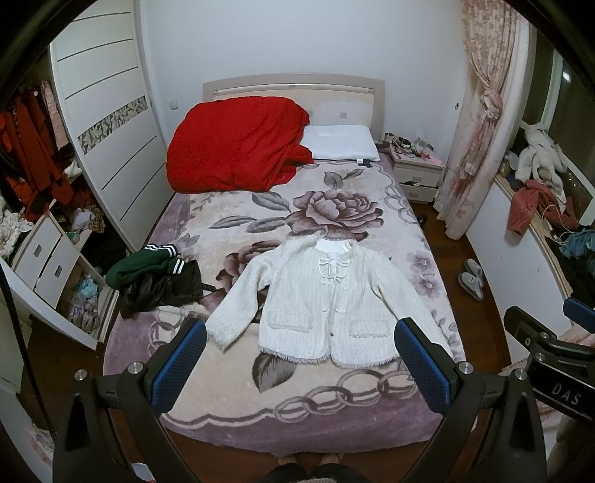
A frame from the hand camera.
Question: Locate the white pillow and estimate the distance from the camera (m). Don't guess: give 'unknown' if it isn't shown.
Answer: 338,143, 1.240m

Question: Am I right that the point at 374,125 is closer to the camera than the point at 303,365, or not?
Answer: No.

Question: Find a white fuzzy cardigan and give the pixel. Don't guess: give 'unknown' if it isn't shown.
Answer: 320,297

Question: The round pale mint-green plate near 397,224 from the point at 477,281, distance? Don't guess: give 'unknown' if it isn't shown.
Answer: unknown

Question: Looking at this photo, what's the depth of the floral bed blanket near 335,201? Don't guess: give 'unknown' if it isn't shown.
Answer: The camera sees the floral bed blanket near 335,201 at a depth of 1.016m.

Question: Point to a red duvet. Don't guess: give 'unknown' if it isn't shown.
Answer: 234,145

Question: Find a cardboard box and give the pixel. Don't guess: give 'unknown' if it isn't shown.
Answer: unknown

